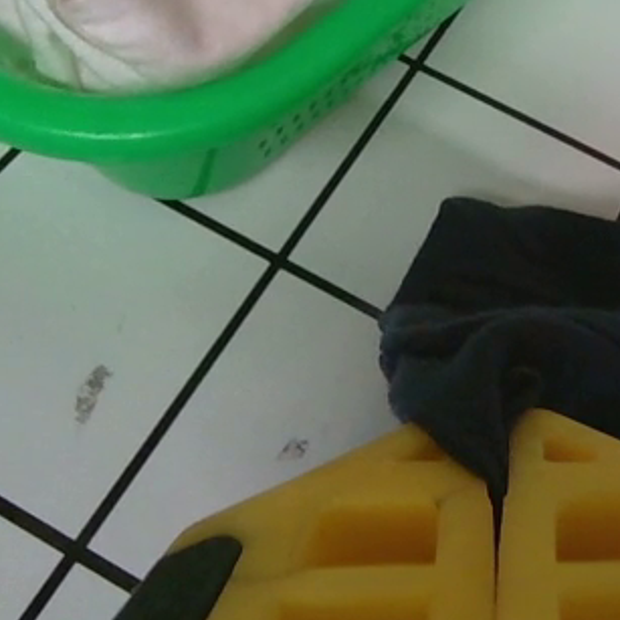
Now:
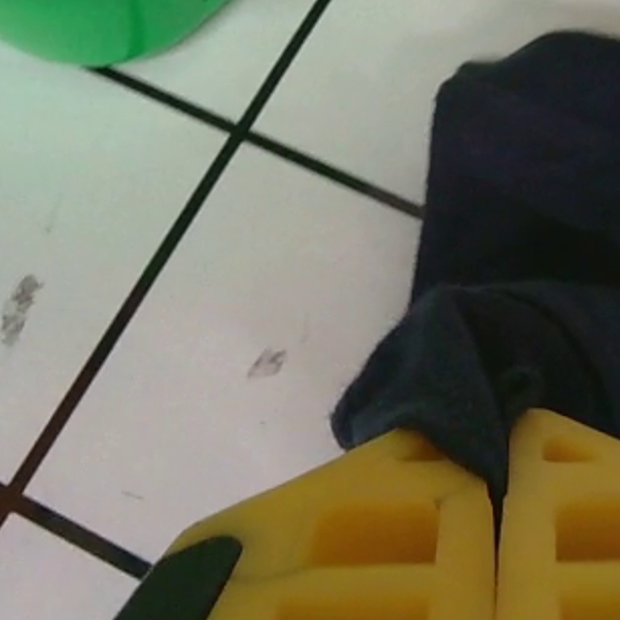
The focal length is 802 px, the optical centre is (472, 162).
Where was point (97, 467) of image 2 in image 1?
[151, 527]
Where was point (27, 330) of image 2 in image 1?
[97, 410]
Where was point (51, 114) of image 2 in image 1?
[125, 234]
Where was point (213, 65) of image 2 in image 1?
[257, 205]
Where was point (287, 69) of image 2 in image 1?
[318, 214]
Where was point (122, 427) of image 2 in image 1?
[172, 495]
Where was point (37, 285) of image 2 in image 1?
[107, 374]
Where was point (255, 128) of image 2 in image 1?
[291, 258]
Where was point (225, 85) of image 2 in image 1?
[267, 222]
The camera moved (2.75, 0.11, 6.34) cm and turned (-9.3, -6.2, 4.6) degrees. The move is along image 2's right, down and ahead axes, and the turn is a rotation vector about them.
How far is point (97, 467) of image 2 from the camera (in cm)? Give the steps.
In image 1: (151, 527)
Lens distortion: small
Without the rotation = (151, 527) rotated by (9.3, 6.2, -4.6) degrees = (285, 389)
Parallax in x = 285 - 97 = 188 px
Pixels from centre = 285 - 472 = -187 px
Depth = (focal length * move right - pixels from centre * move ahead) / parallax = (802 * 2.75 - (-187) * 6.34) / 188 = (2205.5 - (-1185.58)) / 188 = 3391.08 / 188 = 18.0 cm
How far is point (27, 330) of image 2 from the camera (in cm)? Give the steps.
In image 1: (97, 410)
Lens distortion: small
Without the rotation = (97, 410) rotated by (9.3, 6.2, -4.6) degrees = (224, 289)
Parallax in x = 224 - 27 = 197 px
Pixels from centre = 224 - 472 = -248 px
Depth = (focal length * move right - pixels from centre * move ahead) / parallax = (802 * 2.75 - (-248) * 6.34) / 197 = (2205.5 - (-1572.32)) / 197 = 3777.82 / 197 = 19.2 cm
